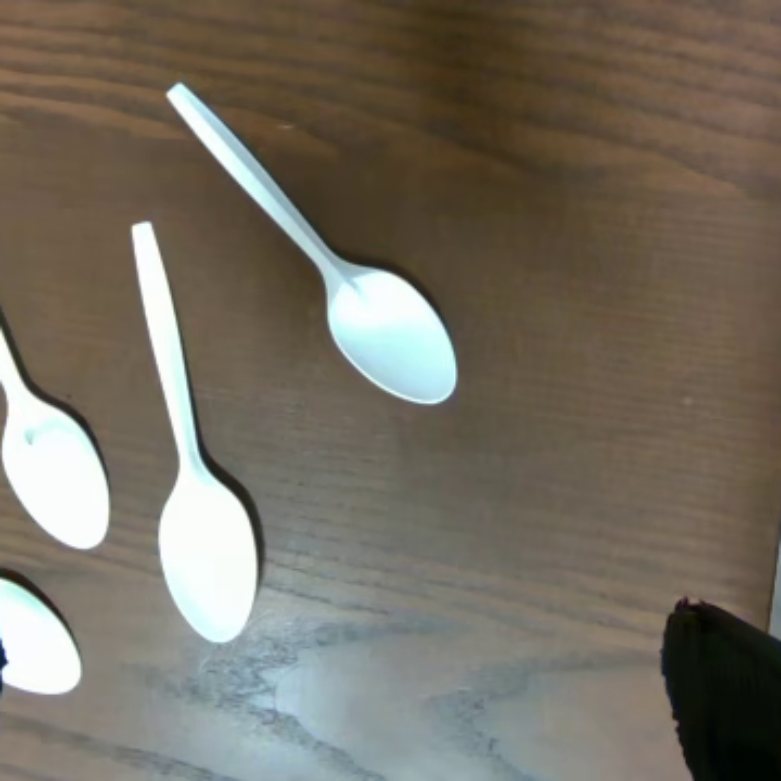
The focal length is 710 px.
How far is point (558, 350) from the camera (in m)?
0.278
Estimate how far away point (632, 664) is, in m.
0.274
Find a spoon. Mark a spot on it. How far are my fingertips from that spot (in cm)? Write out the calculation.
Where the fingertips would meet: at (317, 641), depth ≈ 9.5 cm
Spoon: at (389, 333), depth ≈ 27.4 cm
Forward = object depth − fingertip depth = 27.4 − 9.5 = 17.9 cm
Right of the fingertips ≈ 2.6 cm
Down from the fingertips ≈ -5.7 cm
Total distance = √(forward² + right² + down²) = √(17.9² + 2.6² + (-5.7)²) = 19.0 cm
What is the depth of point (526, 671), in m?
0.276
